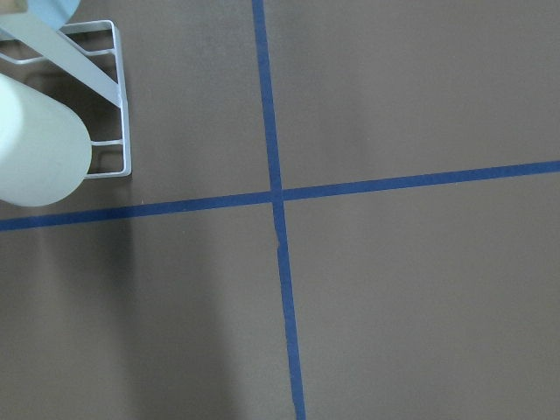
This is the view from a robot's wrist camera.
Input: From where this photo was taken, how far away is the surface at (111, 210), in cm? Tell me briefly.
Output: About 34.9 centimetres from the camera.
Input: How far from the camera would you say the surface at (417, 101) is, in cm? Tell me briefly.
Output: Maybe 35.8 centimetres.
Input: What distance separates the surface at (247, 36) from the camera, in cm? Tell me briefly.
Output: Close to 35.6 centimetres.
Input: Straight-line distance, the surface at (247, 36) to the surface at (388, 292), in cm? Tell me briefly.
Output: Around 25.7 centimetres.
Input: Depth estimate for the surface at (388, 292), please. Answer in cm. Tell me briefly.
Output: Somewhere near 35.3 centimetres.
